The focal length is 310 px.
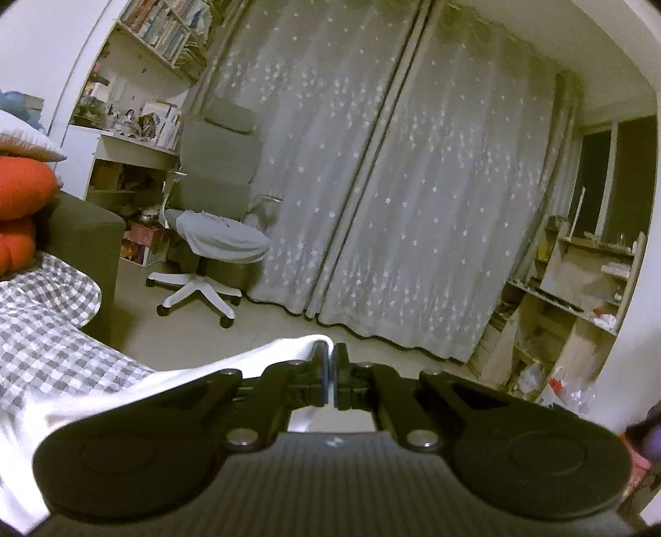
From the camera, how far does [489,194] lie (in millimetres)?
1741

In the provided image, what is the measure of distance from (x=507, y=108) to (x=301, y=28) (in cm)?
147.8

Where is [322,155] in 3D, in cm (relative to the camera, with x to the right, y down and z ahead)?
(-5.9, -69.7, 170.6)

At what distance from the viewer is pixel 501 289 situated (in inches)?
73.91

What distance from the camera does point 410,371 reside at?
67.33 inches

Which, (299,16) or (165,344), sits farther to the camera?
(299,16)

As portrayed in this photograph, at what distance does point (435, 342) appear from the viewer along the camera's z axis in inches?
76.05

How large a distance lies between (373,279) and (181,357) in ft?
3.848

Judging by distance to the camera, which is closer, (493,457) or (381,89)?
(493,457)

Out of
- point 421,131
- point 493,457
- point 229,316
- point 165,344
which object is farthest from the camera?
point 421,131

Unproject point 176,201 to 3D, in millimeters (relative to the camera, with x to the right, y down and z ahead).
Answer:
(-804, -376, 1410)

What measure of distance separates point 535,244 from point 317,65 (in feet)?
6.543

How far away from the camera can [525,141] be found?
65.93 inches

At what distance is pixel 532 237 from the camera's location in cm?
195.1

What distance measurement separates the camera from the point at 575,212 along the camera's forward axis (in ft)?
5.733

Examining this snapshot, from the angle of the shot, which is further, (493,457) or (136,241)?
(136,241)

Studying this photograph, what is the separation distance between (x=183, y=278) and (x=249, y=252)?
44.3cm

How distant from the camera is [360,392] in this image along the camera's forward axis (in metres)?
0.093

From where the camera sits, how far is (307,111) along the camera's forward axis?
5.424ft

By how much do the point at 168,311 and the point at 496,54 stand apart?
8.611 feet

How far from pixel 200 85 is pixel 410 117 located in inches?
54.40

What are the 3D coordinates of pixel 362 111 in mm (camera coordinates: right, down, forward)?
(177, -976, 1654)

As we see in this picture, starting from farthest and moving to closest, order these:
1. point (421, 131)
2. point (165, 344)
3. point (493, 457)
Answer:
point (421, 131) > point (165, 344) > point (493, 457)
